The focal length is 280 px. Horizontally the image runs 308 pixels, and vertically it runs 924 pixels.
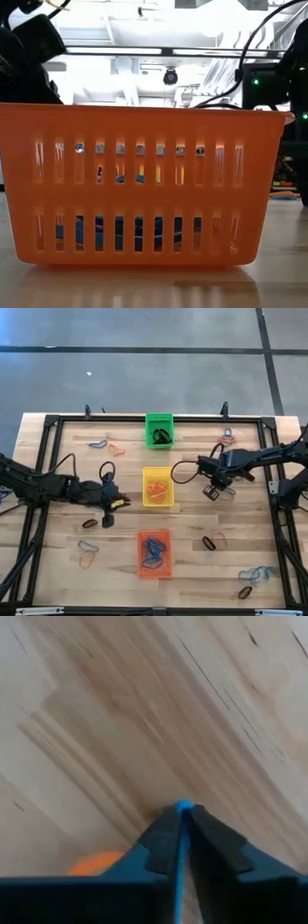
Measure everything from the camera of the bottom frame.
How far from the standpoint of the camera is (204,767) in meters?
0.107

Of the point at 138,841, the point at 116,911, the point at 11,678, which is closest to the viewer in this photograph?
the point at 116,911

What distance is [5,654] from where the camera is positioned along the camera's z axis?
91mm

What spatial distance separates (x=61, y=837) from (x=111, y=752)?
39 mm

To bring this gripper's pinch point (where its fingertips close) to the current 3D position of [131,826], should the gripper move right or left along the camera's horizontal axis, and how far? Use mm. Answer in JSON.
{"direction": "left", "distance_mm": 22}

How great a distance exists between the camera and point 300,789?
113 millimetres

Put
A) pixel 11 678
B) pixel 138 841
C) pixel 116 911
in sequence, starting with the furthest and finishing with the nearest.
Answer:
1. pixel 11 678
2. pixel 138 841
3. pixel 116 911

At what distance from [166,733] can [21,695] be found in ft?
0.170

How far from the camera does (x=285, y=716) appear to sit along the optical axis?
10.5 centimetres

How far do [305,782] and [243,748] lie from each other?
31mm

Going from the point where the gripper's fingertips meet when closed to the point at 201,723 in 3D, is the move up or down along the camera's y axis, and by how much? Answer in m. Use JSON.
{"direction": "up", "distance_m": 0.036}

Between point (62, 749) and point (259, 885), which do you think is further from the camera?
point (62, 749)

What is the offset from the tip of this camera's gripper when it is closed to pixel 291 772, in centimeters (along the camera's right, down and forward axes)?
(4.3, -1.7, 0.2)

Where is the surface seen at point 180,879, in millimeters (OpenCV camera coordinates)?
(11, 47, 118)

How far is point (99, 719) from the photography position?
0.326 feet

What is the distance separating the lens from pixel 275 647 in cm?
9.8

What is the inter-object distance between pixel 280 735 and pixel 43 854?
104mm

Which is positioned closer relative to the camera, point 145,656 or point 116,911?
point 116,911

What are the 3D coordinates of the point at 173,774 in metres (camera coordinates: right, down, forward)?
(0.007, 0.002, 0.107)

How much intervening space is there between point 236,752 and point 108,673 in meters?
0.055

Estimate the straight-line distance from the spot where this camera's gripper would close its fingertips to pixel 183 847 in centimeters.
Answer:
1.3

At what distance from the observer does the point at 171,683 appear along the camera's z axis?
0.322 feet

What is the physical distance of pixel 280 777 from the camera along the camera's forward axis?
4.37 inches

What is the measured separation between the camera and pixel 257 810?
0.114 metres

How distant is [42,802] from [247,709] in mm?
85

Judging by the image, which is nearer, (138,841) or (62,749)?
(138,841)

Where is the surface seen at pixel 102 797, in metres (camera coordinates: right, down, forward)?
(-0.020, 0.010, 0.107)
